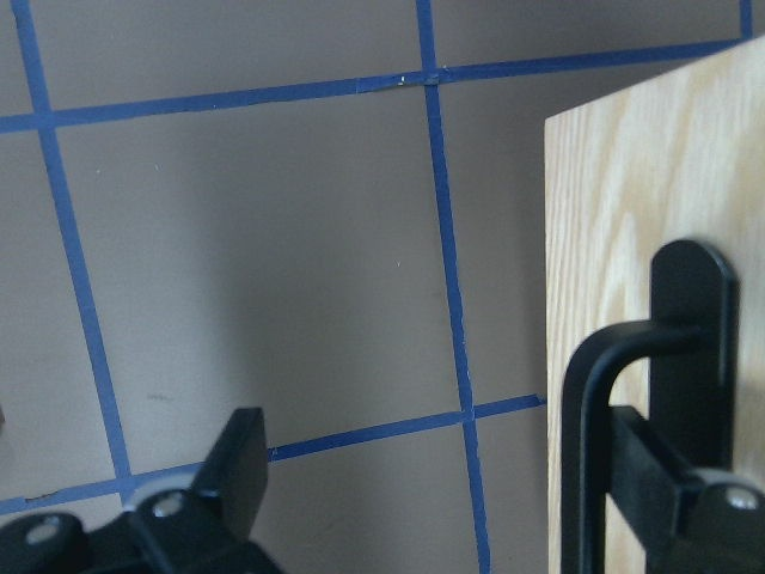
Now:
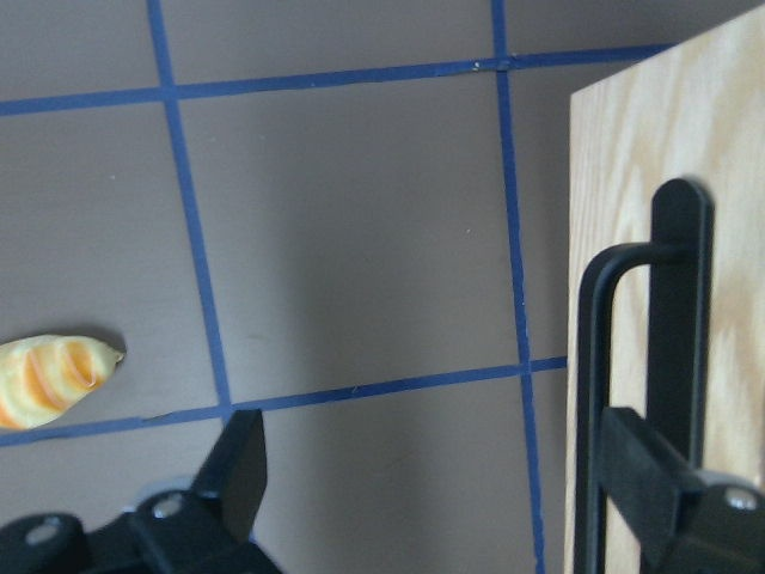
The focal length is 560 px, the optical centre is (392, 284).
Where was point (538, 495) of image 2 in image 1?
[490, 554]
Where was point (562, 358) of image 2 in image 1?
[507, 401]
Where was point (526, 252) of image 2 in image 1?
[465, 288]
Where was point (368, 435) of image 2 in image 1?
[296, 501]
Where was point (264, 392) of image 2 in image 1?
[171, 460]
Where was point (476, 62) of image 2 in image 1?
[402, 76]
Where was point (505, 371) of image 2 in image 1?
[445, 419]
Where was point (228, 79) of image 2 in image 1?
[113, 102]
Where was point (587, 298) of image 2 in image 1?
moved
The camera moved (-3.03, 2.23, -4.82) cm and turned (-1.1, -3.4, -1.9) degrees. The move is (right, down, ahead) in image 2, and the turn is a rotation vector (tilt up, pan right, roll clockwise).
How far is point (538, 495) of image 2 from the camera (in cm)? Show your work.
Same point in image 1: (490, 554)
Lens distortion: small
Corrected for the turn = (490, 554) rotated by (1.1, 3.4, 1.9) degrees = (515, 548)
Disparity in y = 548 − 495 = 53 px
Pixels from centre = 548 − 284 = 264 px
Depth = (focal length × move down − pixels from centre × move ahead) / disparity = (560 × 2.23 − 264 × (-4.82)) / 53 = (1248.8 − (-1272.48)) / 53 = 2521.28 / 53 = 47.6 cm
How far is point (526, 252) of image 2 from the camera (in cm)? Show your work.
Same point in image 1: (465, 288)
Lens distortion: small
Corrected for the turn = (465, 288) rotated by (1.1, 3.4, 1.9) degrees = (499, 280)
Disparity in y = 280 − 252 = 28 px
Pixels from centre = 280 − 284 = -4 px
Depth = (focal length × move down − pixels from centre × move ahead) / disparity = (560 × 2.23 − (-4) × (-4.82)) / 28 = (1248.8 − 19.28) / 28 = 1229.52 / 28 = 43.9 cm
